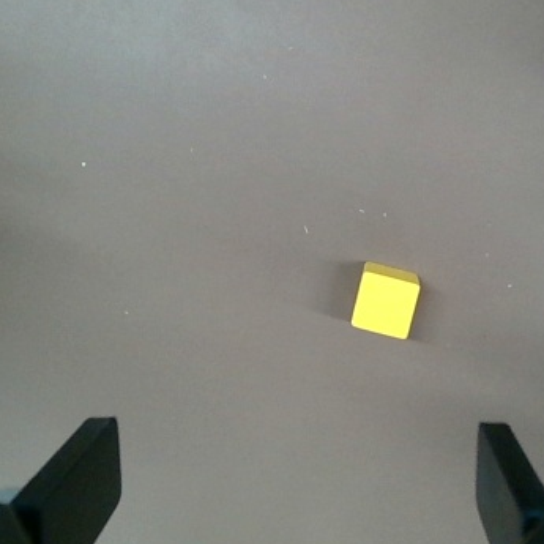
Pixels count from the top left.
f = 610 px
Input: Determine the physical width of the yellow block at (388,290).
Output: 5.0 cm.
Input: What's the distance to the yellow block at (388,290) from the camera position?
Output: 52.4 cm.
